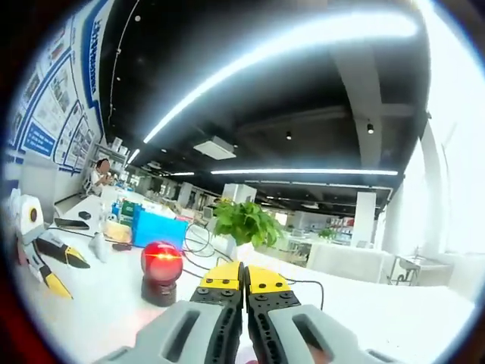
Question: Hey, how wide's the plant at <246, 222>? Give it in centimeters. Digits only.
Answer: 20.5

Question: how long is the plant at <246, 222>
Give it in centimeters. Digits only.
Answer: 31.1

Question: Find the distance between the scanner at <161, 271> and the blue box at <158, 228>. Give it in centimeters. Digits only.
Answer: 34.4

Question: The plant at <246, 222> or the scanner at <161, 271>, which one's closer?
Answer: scanner

